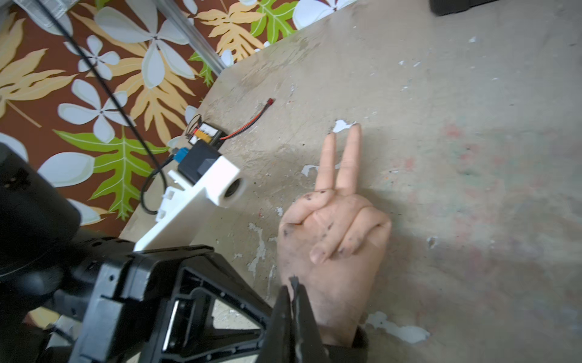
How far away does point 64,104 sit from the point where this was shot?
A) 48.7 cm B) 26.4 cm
A

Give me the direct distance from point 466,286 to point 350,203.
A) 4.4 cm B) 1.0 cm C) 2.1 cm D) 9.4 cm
D

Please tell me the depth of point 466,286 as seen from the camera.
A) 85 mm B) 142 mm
B

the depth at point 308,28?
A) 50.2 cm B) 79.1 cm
A

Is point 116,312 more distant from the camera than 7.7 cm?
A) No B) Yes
B

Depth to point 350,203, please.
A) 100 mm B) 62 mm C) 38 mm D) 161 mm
D

